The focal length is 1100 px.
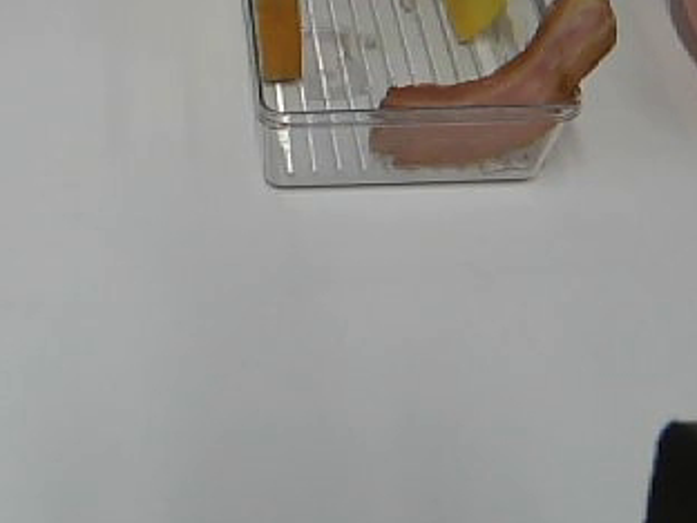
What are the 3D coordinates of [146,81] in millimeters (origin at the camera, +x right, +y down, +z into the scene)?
(-96, -86, 514)

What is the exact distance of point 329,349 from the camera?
17.05 inches

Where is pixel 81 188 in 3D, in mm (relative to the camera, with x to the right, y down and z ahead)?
(-116, -31, 469)

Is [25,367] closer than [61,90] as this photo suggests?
Yes

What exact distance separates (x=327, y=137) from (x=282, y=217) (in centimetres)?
3.9

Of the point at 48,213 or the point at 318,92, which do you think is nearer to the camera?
the point at 48,213

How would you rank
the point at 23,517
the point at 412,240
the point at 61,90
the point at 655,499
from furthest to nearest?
the point at 61,90, the point at 412,240, the point at 23,517, the point at 655,499

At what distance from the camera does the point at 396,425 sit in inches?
16.37

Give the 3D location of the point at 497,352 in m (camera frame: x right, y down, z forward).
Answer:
(0.057, 0.035, 0.443)

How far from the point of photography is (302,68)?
0.532 meters

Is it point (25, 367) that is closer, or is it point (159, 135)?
point (25, 367)

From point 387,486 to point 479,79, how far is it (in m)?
0.187

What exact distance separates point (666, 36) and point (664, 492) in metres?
0.487

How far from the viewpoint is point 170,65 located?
523 mm

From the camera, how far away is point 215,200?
1.554 ft

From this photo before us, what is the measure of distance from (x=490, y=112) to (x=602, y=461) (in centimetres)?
14.4

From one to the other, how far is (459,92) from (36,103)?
0.629ft

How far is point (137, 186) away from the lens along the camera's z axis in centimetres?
47.4

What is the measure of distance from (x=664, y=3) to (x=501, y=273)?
0.687 feet

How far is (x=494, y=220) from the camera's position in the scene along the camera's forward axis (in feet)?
1.592

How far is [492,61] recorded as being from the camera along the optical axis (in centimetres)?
54.9

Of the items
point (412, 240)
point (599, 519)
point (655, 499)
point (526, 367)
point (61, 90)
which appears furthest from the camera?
point (61, 90)

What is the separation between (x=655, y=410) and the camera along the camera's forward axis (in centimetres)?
43.5
